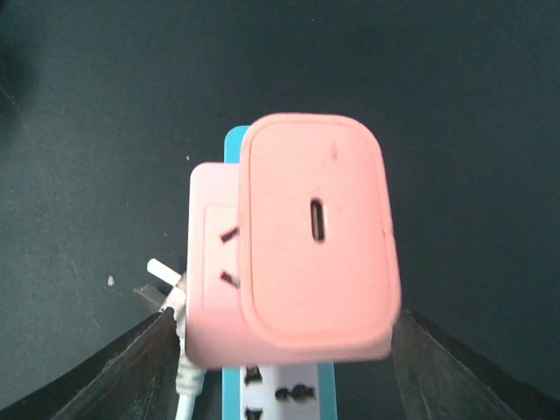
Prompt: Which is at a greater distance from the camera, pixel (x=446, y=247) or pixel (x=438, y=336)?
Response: pixel (x=446, y=247)

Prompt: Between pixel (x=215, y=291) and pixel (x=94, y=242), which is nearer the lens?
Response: pixel (x=215, y=291)

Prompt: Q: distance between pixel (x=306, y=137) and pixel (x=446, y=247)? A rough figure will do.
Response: approximately 143 mm

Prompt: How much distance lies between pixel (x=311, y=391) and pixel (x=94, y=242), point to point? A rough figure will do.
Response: approximately 133 mm

